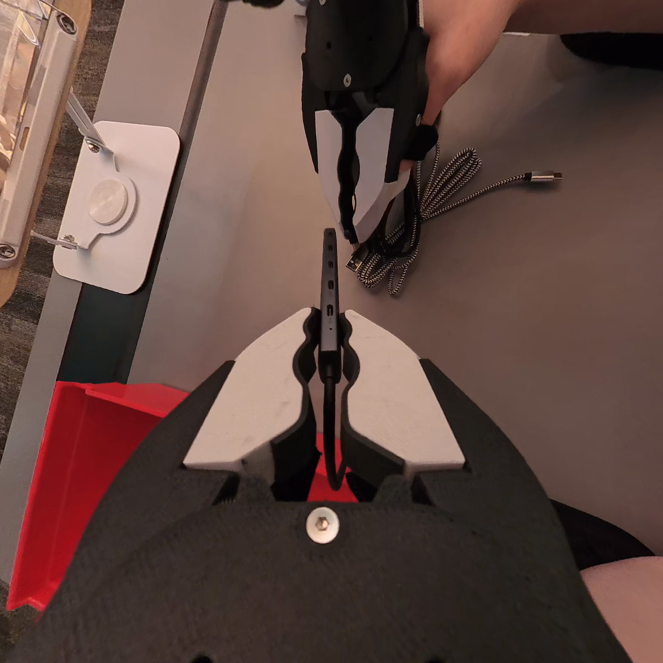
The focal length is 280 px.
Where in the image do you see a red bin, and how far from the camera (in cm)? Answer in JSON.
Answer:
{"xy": [82, 459], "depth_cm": 28.3}

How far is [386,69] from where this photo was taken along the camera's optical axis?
0.158m

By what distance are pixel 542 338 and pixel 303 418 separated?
0.273 meters

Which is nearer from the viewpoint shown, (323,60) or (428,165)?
(323,60)

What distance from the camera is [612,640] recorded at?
0.041 metres

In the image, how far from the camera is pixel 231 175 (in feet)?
1.127

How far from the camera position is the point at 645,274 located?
0.790ft

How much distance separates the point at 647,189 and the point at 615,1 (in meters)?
0.141

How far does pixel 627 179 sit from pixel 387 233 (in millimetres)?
211

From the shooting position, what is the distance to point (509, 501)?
0.187 ft

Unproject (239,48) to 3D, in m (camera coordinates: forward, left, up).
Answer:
(0.350, 0.116, 0.356)

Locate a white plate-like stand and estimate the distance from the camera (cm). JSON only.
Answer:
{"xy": [111, 201], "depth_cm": 37.0}

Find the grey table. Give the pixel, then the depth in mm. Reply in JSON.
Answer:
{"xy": [502, 323], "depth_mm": 265}

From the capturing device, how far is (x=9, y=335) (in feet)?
4.763

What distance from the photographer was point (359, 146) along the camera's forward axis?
0.192 m

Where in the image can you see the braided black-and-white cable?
(416,238)

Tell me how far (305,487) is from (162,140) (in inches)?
18.28

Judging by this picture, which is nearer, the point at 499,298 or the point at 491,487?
the point at 491,487

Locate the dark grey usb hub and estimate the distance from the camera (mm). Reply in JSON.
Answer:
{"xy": [329, 279], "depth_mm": 142}

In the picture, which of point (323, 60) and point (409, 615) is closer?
point (409, 615)

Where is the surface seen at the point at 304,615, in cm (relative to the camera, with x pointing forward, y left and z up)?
(4.0, 0.4, -4.1)

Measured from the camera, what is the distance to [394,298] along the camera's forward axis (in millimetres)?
290
